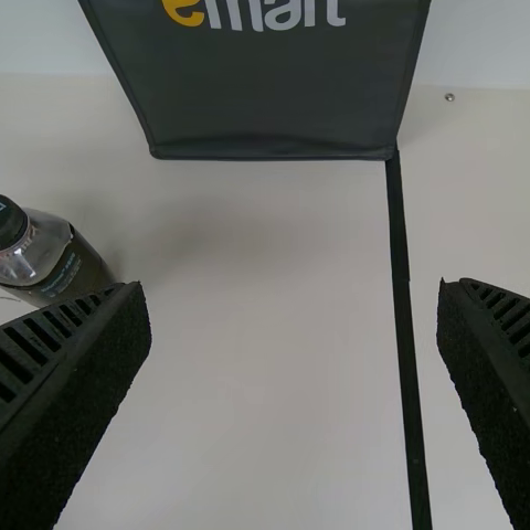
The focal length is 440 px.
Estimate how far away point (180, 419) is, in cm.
40.2
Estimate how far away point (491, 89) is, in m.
0.60
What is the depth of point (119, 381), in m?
0.10
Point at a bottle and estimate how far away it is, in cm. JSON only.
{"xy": [30, 251], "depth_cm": 32.1}
